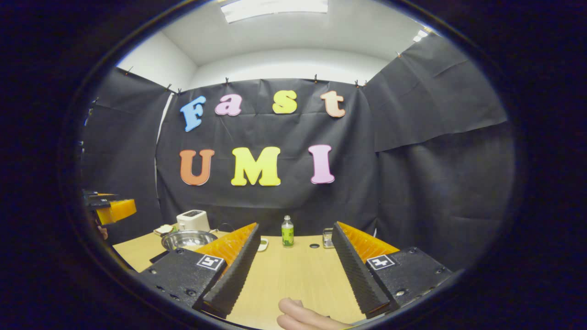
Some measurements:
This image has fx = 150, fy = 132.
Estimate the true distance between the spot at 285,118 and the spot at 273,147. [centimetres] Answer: Straight line: 29.0cm.
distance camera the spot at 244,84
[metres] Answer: The depth is 1.106m.
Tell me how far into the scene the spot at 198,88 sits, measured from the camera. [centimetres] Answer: Its depth is about 94.0cm.
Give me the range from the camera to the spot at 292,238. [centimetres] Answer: Estimated at 69.1cm.
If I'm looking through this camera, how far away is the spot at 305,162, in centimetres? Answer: It's roughly 102.5cm from the lens.
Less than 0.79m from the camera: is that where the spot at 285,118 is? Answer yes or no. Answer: no
